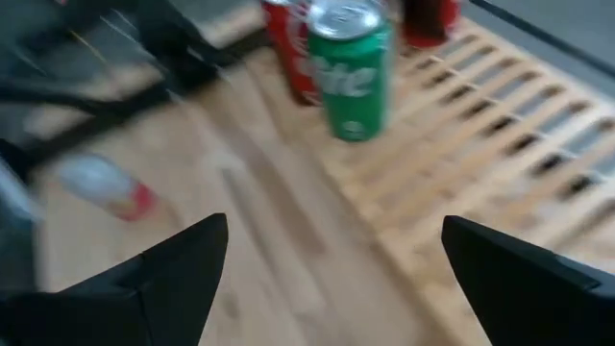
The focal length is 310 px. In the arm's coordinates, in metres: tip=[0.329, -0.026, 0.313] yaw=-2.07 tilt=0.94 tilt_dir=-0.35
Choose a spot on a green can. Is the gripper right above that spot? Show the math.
Green can: at (351, 71)
Spot straight below the gripper: (374, 326)
Error right in the picture ≈ 0.007 m, after correcting for the viewing angle (in raw pixels, the point is left of the landing spot)
Error up in the picture ≈ 0.143 m
Picture right, in the arm's axes = (cos(yaw), sin(yaw)) = (cos(-2.07), sin(-2.07)) = (-0.479, -0.878)
Picture up, in the arm's axes = (-sin(yaw), cos(yaw)) = (0.878, -0.479)
Move = error right · picture right + error up · picture up = 0.007 · (-0.479, -0.878) + 0.143 · (0.878, -0.479) = (0.122, -0.075) m
Goal = tip + move = (0.329, -0.026) + (0.122, -0.075) = (0.451, -0.101) m
Length of the move = √(0.122² + (-0.075)²) = 0.143 m
Lined up (within 0.02 m)? 0.143 ≥ 0.02, so no
